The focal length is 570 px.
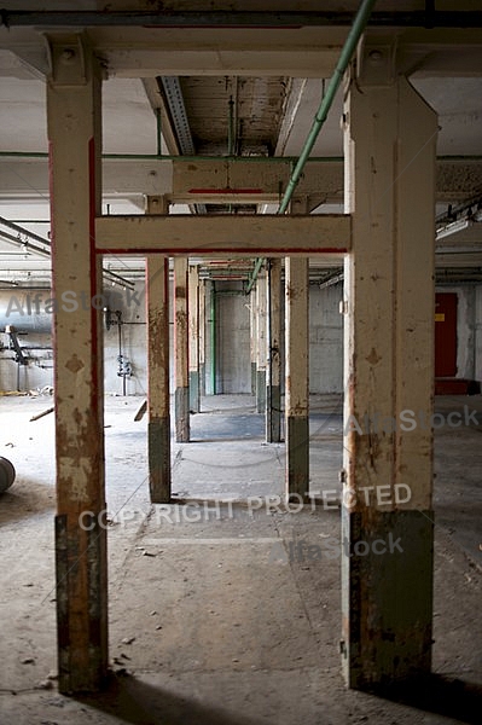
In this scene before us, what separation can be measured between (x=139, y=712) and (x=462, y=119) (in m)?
4.07

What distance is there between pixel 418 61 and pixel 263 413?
8.85m

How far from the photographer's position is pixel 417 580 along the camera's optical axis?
2346 mm

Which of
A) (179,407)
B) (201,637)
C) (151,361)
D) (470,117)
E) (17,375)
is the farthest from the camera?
(17,375)

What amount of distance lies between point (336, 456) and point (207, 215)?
524 centimetres

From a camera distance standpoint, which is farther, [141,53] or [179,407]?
[179,407]

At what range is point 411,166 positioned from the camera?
2250 millimetres

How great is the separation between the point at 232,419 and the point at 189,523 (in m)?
5.70

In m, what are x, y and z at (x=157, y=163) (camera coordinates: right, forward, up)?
(-0.71, 4.92, 1.70)

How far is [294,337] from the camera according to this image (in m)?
5.12

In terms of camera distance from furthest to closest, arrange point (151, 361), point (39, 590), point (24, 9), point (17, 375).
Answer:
point (17, 375)
point (151, 361)
point (39, 590)
point (24, 9)

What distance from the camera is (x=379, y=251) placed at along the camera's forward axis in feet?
7.41

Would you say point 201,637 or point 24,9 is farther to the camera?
point 201,637

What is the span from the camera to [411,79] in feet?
10.5

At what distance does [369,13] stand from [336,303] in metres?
13.2

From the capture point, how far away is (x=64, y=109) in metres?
2.23

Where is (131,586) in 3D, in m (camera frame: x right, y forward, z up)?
(-0.64, 3.36, -1.31)

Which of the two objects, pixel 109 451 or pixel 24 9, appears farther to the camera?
pixel 109 451

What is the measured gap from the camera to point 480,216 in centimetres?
527

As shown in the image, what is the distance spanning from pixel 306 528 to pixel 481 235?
17.9ft

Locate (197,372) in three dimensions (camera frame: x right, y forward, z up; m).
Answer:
(-0.85, 11.23, -0.20)

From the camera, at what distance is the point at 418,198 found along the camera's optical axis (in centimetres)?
226

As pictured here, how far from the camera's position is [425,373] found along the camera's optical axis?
230 cm
